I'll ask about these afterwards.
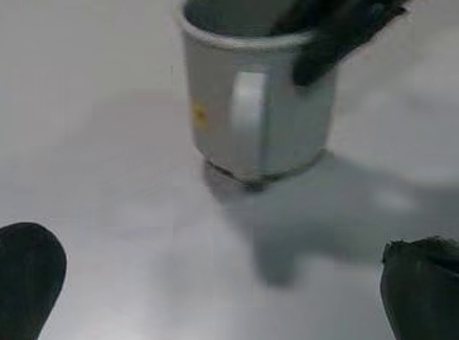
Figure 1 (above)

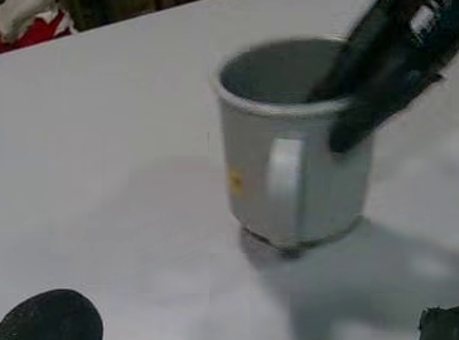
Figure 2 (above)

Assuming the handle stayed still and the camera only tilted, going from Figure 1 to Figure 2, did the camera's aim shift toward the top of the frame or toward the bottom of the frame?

toward the top of the frame

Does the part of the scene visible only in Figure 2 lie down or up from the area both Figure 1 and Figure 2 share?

up

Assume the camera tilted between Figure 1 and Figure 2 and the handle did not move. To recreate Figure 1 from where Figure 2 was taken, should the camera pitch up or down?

down

